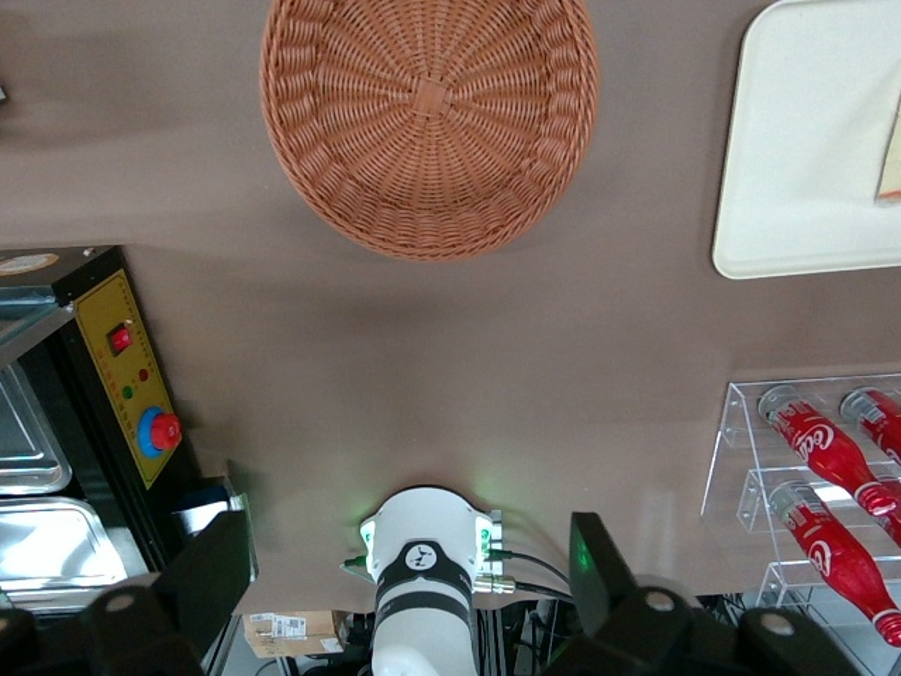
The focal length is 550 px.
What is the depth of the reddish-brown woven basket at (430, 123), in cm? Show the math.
Real span ~ 28.4 cm
Edges: (269, 130), (590, 130)
Apparent span = 590 - 269 = 321 px
Distance from the camera = focal length * real span / apparent span = 550 * 28.4 / 321 = 48.7 cm
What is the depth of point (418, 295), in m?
0.621
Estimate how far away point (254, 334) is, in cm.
64.3
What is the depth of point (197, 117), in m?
0.528
